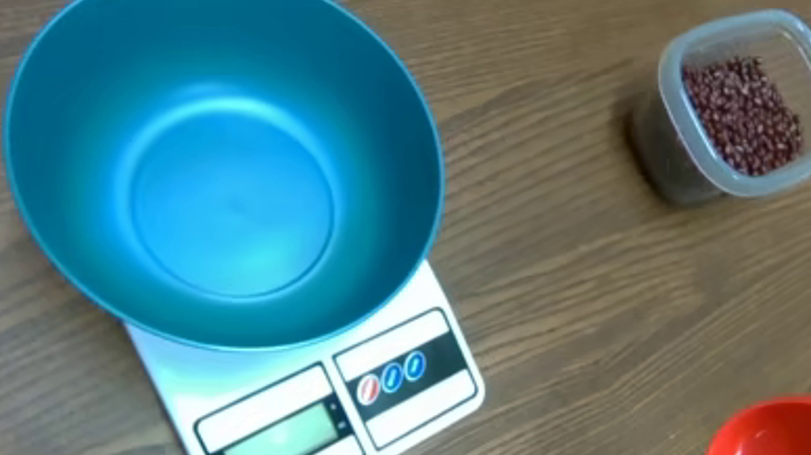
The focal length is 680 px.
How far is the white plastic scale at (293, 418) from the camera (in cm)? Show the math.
True span ≈ 15.1 cm
Edge pixels: (180, 435), (450, 308)
Apparent span = √((450 - 180)² + (435 - 308)²) = 298 px
Distance from the camera = focal length × true span / apparent span = 680 × 15.1 / 298 = 34.5 cm
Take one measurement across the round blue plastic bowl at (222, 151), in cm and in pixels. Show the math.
True span ≈ 16.7 cm
Edge pixels: (7, 156), (442, 156)
Apparent span = 442 - 7 = 435 px
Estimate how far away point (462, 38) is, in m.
0.454
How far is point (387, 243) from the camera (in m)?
0.322
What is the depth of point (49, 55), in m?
0.263
